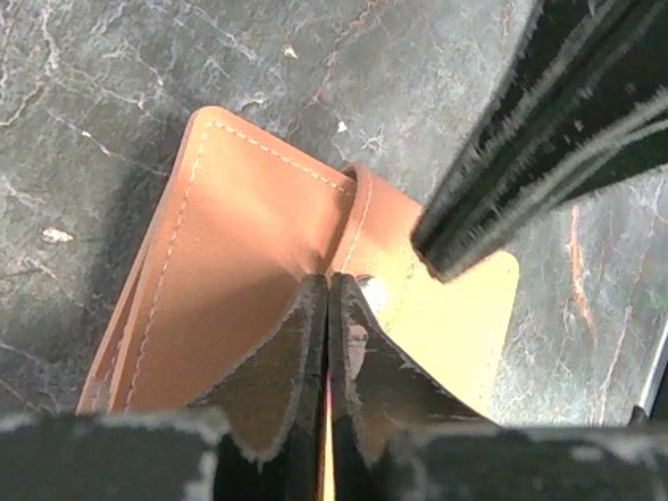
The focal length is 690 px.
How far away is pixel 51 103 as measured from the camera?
12.7 centimetres

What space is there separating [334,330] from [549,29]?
59mm

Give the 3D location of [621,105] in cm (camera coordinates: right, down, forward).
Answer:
(4.4, -2.2, 10.3)

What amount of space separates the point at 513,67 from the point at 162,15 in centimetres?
7.5

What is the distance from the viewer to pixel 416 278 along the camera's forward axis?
6.58 inches

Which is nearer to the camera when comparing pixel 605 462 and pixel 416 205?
pixel 605 462

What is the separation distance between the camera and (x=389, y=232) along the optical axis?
0.531 ft

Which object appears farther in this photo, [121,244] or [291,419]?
[121,244]

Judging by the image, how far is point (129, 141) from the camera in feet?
0.45

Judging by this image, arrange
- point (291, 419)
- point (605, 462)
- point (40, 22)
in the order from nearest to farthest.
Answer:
point (605, 462), point (291, 419), point (40, 22)

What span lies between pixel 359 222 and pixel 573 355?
14.3 cm

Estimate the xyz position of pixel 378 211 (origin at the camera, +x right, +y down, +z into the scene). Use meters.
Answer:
(0.010, -0.009, 0.160)

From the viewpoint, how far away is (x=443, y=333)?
17.4 centimetres

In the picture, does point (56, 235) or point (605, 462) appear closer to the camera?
point (605, 462)

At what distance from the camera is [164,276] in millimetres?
130

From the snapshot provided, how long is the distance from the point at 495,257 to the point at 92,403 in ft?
0.35

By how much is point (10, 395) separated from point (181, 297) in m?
0.03

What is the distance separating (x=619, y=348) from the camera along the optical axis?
11.36 inches

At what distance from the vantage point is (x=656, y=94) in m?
0.10

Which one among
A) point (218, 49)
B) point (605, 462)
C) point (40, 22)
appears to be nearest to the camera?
point (605, 462)

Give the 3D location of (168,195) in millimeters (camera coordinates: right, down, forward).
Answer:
(-32, -11, 133)

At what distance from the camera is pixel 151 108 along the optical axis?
5.56 inches
